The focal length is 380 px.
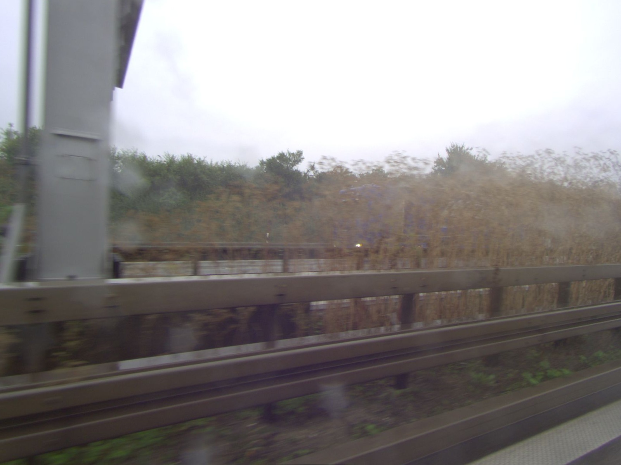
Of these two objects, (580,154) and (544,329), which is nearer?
(544,329)

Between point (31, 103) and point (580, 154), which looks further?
point (580, 154)

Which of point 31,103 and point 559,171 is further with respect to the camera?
point 559,171

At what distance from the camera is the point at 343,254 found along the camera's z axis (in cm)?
496

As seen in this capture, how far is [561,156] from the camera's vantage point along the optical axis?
5322 millimetres

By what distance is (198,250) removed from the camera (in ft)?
15.5

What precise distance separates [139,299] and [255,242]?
296 cm

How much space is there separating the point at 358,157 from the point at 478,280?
2.12 metres

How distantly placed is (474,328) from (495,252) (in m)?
1.45

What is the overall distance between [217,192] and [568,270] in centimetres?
427

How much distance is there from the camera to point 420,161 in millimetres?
4323

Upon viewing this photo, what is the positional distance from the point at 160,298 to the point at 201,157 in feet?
92.9

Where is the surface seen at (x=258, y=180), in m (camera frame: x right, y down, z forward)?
(-0.66, -0.63, 4.82)

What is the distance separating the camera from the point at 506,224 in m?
4.21

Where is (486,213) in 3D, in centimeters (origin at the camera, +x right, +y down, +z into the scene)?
(208, -21, 451)

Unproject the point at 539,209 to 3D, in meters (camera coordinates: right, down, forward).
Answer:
(2.93, -0.28, 4.88)

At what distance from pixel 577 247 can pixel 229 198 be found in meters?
4.49

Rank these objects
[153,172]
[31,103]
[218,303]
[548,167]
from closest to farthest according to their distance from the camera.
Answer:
1. [218,303]
2. [31,103]
3. [548,167]
4. [153,172]

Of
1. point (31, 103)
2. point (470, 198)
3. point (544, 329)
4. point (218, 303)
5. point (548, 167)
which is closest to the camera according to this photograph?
point (218, 303)

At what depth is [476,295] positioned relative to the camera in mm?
4566

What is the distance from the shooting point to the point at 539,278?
4234 millimetres

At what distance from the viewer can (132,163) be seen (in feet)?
85.6

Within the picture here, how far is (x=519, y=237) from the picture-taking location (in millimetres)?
5078
